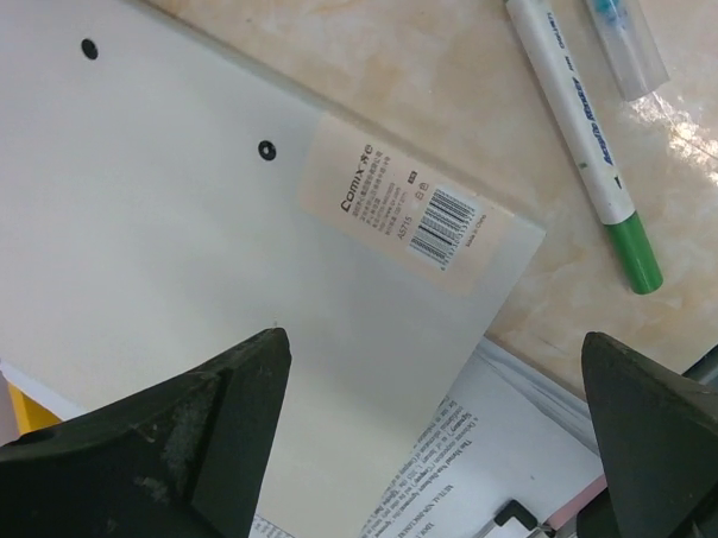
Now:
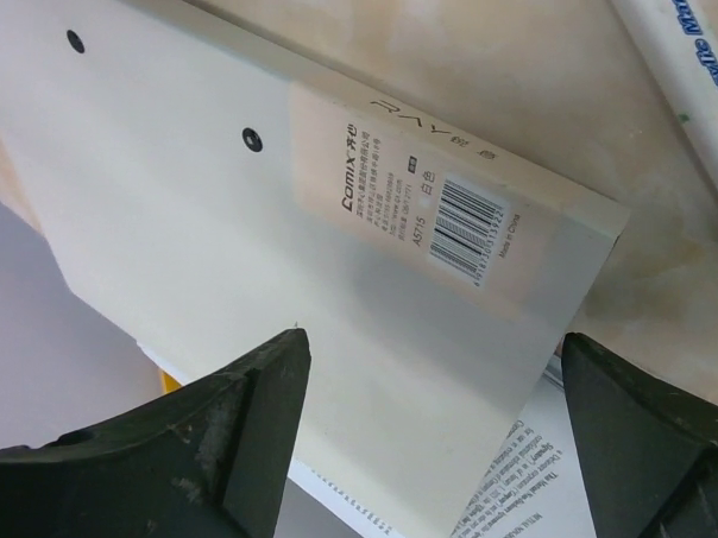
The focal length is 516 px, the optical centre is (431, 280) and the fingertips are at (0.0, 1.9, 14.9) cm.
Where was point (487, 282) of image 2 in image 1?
[452, 266]
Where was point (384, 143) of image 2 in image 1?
[393, 160]
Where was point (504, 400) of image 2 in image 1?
[443, 370]
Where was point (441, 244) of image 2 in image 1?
[421, 237]
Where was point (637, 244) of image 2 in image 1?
[547, 248]
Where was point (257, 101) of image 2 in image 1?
[283, 121]
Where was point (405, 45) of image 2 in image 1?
[401, 102]
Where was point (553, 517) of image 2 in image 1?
[463, 486]
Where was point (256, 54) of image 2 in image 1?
[289, 86]
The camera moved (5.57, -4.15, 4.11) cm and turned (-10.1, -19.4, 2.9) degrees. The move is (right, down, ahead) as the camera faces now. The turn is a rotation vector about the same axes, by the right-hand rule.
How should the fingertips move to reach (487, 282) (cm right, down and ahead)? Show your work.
Same point in image 1: (452, 266)
Lens distortion: small
With the camera's turn undone = (452, 266) rotated by (10.1, 19.4, -2.9) degrees = (636, 162)
Shift in x = 636 - 487 = 149 px
Pixels from centre = 636 - 431 = 205 px
Depth = (focal length × move right - pixels from centre × move ahead) / shift = (516 × 5.57 - 205 × 4.11) / 149 = (2874.12 - 842.55) / 149 = 2031.57 / 149 = 13.6 cm
Right of the camera = (x - centre x) × depth / focal length = (487 - 431) × 13.6 / 516 = 1.5 cm
Down from the camera = (y - centre y) × depth / focal length = (282 - 280) × 13.6 / 516 = 0.1 cm
From the fingertips = (right, down, depth) - fingertips = (1.5, 0.1, 13.6) - (0.0, 1.9, 14.9) = (1.5, -1.8, -1.3) cm
Between the fingers? no
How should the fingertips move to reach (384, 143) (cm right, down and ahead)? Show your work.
Same point in image 1: (393, 160)
Lens distortion: small
With the camera's turn undone = (393, 160) rotated by (10.1, 19.4, -2.9) degrees = (565, 50)
Shift in x = 565 - 384 = 181 px
Pixels from centre = 565 - 431 = 134 px
Depth = (focal length × move right - pixels from centre × move ahead) / shift = (516 × 5.57 - 134 × 4.11) / 181 = (2874.12 - 550.74) / 181 = 2323.38 / 181 = 12.8 cm
Right of the camera = (x - centre x) × depth / focal length = (384 - 431) × 12.8 / 516 = -1.2 cm
Down from the camera = (y - centre y) × depth / focal length = (143 - 280) × 12.8 / 516 = -3.4 cm
From the fingertips = (right, down, depth) - fingertips = (-1.2, -3.4, 12.8) - (0.0, 1.9, 14.9) = (-1.2, -5.3, -2.1) cm
Between the fingers? no
